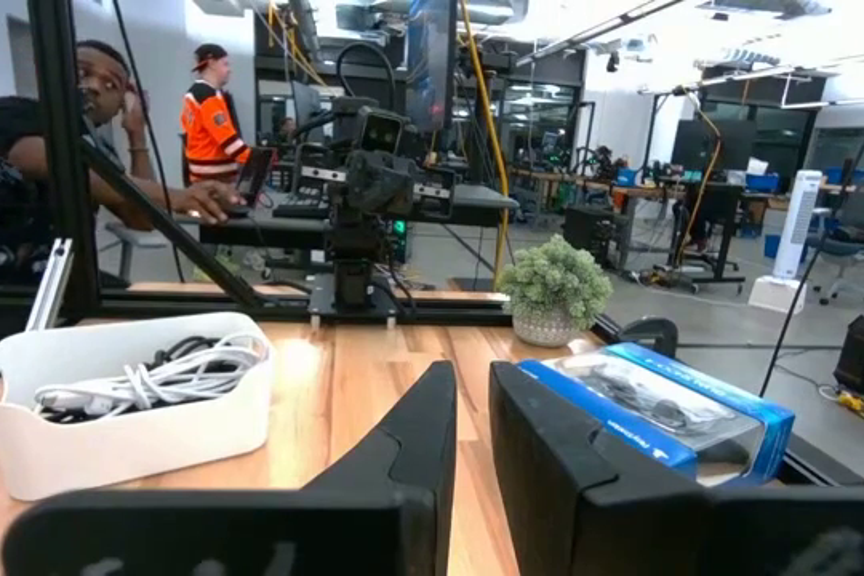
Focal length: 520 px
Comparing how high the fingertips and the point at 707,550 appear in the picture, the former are higher.
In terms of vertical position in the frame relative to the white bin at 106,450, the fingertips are further up.
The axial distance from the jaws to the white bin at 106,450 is 21.4 centimeters.
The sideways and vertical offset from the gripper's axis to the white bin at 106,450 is 24.6 centimeters left and 18.4 centimeters down.
